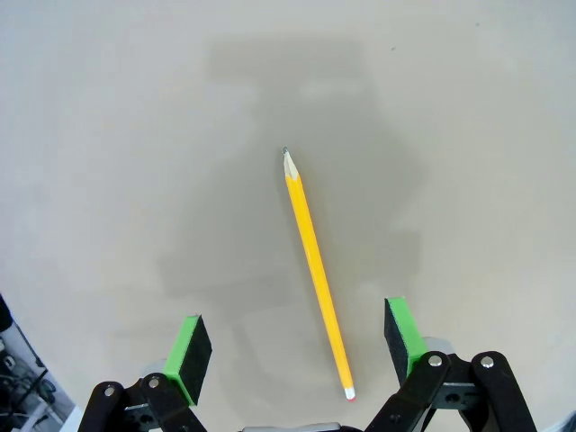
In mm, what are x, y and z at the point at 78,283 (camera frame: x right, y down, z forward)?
(-152, 44, 197)

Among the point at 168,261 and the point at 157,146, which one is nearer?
the point at 157,146

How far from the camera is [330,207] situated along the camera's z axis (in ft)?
0.573

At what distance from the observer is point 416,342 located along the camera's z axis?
106mm

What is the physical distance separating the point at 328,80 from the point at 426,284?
0.132 meters

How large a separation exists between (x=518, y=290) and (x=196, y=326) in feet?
0.691

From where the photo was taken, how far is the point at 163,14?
0.143m

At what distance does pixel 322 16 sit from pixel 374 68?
0.125 ft

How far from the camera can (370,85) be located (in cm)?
15.3

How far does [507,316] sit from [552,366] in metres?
0.117

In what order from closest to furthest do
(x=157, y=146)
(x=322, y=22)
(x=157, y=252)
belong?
(x=322, y=22), (x=157, y=146), (x=157, y=252)

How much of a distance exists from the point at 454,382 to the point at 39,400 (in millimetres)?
2621

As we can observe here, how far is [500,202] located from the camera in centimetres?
16.9

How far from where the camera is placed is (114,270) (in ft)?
0.630

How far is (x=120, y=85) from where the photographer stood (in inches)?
6.12

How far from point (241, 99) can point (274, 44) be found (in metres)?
0.033

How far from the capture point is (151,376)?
0.324 feet

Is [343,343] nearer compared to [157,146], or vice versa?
[157,146]

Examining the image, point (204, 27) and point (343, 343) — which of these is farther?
point (343, 343)

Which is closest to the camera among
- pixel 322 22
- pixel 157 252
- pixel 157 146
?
pixel 322 22

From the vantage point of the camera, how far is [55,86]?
0.505 feet

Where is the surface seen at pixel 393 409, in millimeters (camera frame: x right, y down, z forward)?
(28, 51, 75)

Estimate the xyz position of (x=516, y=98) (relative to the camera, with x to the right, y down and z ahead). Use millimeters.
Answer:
(132, -72, 149)
